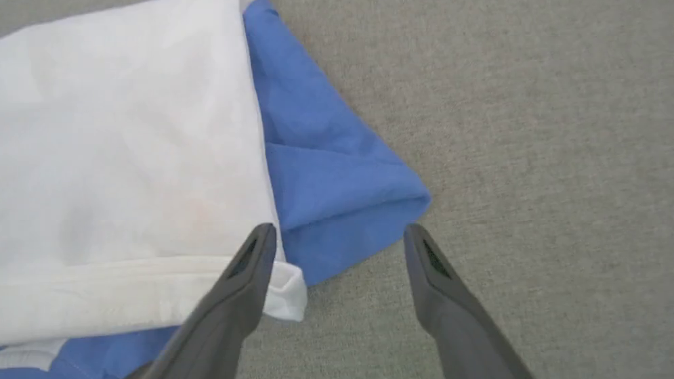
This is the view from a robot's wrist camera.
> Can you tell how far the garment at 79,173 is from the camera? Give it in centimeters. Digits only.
16.1
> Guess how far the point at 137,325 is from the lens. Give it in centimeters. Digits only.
13.6
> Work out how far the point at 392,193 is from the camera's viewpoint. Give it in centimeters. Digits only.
14.0
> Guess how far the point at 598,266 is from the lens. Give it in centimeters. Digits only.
13.7
